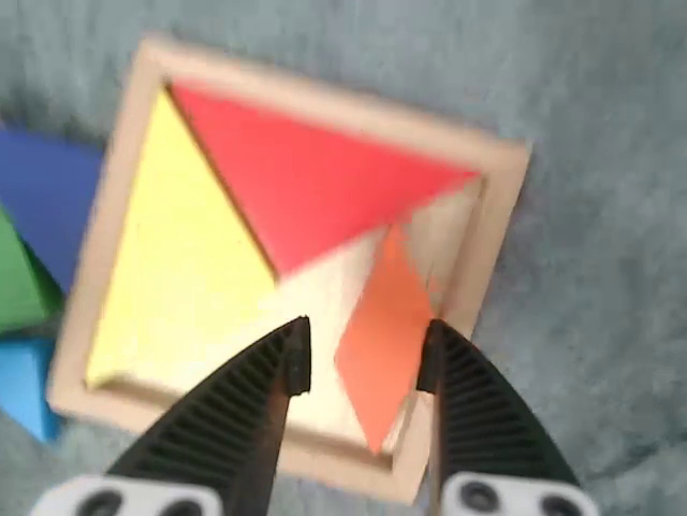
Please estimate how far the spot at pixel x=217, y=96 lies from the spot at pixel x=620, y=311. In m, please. About 0.15 m
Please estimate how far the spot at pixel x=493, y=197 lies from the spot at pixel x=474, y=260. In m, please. About 0.02 m
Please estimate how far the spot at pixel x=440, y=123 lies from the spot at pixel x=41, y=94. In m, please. About 0.14 m
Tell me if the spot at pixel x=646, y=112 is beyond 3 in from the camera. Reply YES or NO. YES
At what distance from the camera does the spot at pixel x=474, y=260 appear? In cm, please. About 15 cm
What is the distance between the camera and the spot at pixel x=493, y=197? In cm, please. About 15 cm
